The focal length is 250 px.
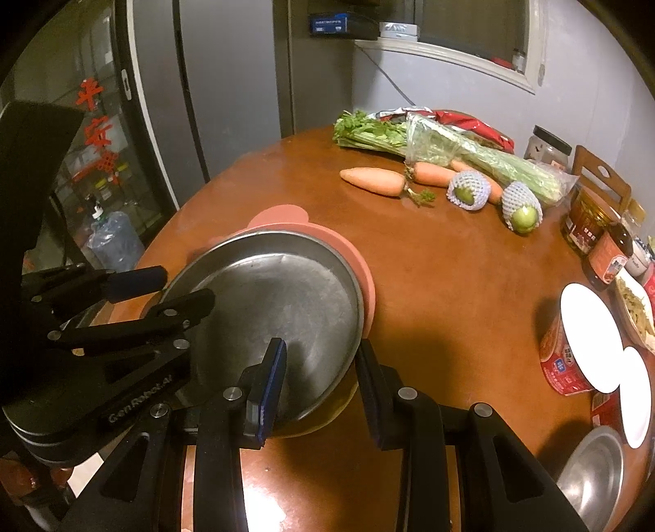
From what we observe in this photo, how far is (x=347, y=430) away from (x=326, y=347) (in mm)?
59

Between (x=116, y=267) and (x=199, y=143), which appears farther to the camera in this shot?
(x=116, y=267)

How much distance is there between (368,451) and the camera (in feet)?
0.429

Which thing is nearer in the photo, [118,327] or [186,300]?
[118,327]

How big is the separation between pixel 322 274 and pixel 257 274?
4.9 centimetres

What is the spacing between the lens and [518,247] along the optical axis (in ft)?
0.827

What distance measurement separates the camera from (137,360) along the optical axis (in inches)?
2.83

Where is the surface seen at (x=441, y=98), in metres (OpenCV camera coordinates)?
(0.587, -0.897, 0.908)

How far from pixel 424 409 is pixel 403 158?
16.48 inches

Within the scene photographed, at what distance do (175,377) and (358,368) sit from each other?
7.8cm

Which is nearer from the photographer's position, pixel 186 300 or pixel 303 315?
pixel 186 300

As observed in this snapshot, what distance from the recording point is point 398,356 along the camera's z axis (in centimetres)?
17.4

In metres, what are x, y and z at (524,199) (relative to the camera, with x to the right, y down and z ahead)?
(0.255, -0.102, 0.234)

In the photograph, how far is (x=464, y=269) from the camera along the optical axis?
0.227m

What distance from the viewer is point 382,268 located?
22.8cm

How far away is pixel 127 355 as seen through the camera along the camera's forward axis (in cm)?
7.0

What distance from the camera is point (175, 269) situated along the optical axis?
0.228 metres
